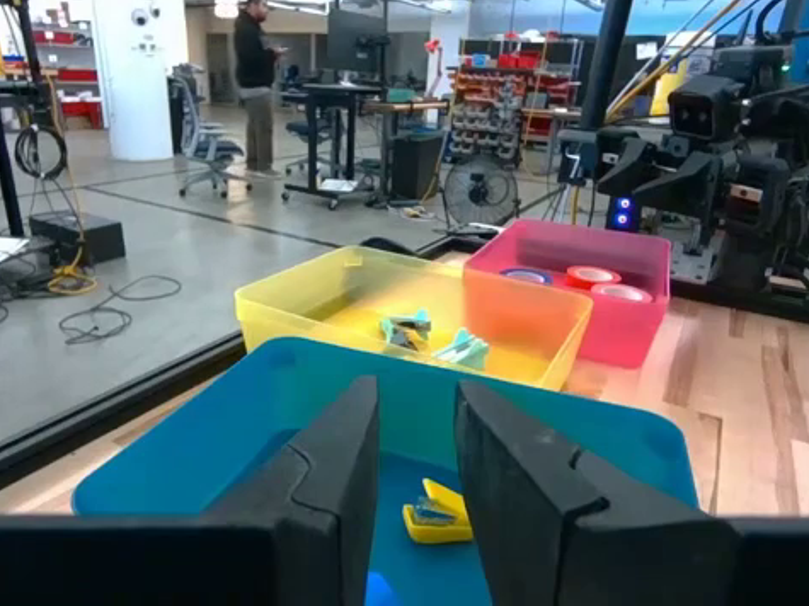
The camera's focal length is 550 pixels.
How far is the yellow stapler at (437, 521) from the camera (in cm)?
30.1
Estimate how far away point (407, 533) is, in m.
0.33
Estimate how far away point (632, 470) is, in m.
0.31
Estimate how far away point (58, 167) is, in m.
3.37
